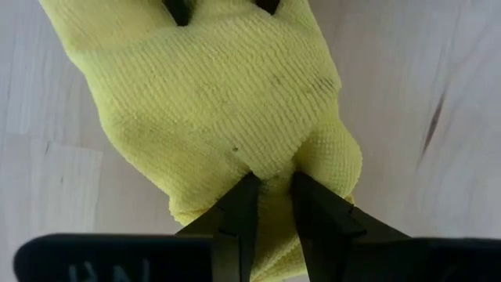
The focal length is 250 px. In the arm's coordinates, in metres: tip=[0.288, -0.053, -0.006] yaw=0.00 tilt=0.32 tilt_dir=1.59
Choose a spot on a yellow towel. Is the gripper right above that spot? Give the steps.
Yellow towel: at (228, 103)
Spot straight below the gripper: (276, 187)
Error right in the picture ≈ -0.018 m
Error up in the picture ≈ 0.033 m
Picture right, in the arm's axes = (cos(yaw), sin(yaw)) = (cos(0.00), sin(0.00)) = (1.000, 0.000)
Picture up, in the arm's axes = (-sin(yaw), cos(yaw)) = (0.000, 1.000)
Move = error right × picture right + error up × picture up = -0.018 × (1.000, 0.000) + 0.033 × (0.000, 1.000) = (-0.018, 0.033) m
New position = tip + move = (0.288, -0.053) + (-0.018, 0.033) = (0.270, -0.020) m
Distance to move = √((-0.018)² + 0.033²) = 0.038 m
Lined up (within 0.02 m)? 0.038 ≥ 0.02, so no
